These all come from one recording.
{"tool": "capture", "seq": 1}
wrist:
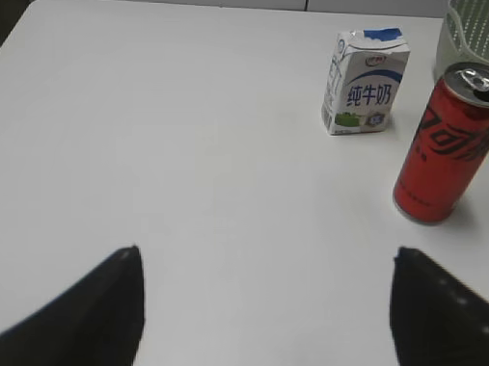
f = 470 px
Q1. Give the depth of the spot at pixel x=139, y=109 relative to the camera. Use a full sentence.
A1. The spot at pixel x=139, y=109 appears at a camera distance of 20 in.

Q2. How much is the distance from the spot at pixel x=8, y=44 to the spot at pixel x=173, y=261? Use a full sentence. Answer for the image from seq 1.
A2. The real-world distance between the spot at pixel x=8, y=44 and the spot at pixel x=173, y=261 is approximately 15 in.

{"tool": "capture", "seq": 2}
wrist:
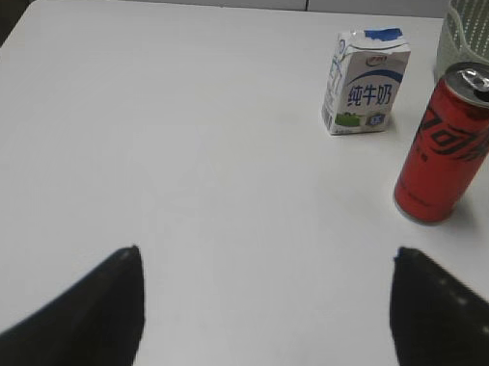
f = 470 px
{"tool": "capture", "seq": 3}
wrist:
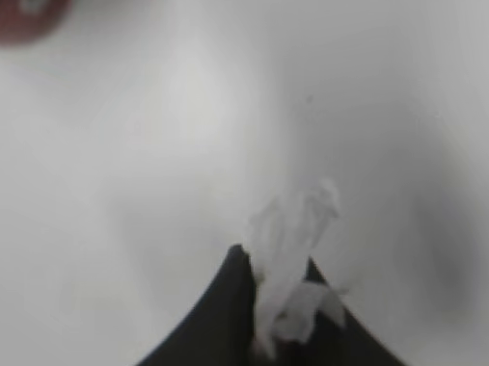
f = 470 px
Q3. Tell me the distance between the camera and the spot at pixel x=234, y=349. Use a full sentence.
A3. In camera coordinates, the spot at pixel x=234, y=349 has a depth of 3 in.

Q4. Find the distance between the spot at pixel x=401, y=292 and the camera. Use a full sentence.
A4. The depth of the spot at pixel x=401, y=292 is 8 in.

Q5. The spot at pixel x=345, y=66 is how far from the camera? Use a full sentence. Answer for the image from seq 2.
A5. Measured from the camera, the spot at pixel x=345, y=66 is 17 in away.

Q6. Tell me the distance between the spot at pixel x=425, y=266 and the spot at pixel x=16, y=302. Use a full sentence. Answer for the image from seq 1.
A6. A string stretched from the spot at pixel x=425, y=266 to the spot at pixel x=16, y=302 would measure 13 in.

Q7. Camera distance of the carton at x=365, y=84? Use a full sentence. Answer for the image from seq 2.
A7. Relative to the camera, the carton at x=365, y=84 sits at a depth of 18 in.

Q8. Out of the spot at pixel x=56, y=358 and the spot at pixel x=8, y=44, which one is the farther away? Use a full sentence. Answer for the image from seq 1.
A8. Comparing the spot at pixel x=8, y=44 and the spot at pixel x=56, y=358, the more distant object is the spot at pixel x=8, y=44.

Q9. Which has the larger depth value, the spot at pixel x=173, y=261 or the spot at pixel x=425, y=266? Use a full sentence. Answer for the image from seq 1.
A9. Of the pair the spot at pixel x=173, y=261 and the spot at pixel x=425, y=266, the one farther out is the spot at pixel x=173, y=261.

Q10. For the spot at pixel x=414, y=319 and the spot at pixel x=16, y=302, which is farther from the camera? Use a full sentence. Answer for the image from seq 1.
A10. Comparing how far the spot at pixel x=414, y=319 and the spot at pixel x=16, y=302 are from the camera, the farther is the spot at pixel x=16, y=302.

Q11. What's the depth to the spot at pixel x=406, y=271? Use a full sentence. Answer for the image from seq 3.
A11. The spot at pixel x=406, y=271 has a depth from the camera of 8 in.

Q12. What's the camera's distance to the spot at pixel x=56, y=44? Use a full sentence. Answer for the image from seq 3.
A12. Looking through the camera, the spot at pixel x=56, y=44 is about 7 in away.

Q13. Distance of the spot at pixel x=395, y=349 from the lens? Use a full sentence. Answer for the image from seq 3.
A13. From where the picture was taken, the spot at pixel x=395, y=349 is about 8 in away.

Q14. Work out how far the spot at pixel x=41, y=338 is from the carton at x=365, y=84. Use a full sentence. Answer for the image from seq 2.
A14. The vector from the spot at pixel x=41, y=338 to the carton at x=365, y=84 has a length of 16 in.

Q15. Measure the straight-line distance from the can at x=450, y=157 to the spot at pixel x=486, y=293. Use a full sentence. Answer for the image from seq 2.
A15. The real-world distance between the can at x=450, y=157 and the spot at pixel x=486, y=293 is approximately 4 in.

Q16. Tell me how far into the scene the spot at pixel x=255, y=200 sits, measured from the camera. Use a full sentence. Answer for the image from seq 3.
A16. From where the picture was taken, the spot at pixel x=255, y=200 is about 7 in away.

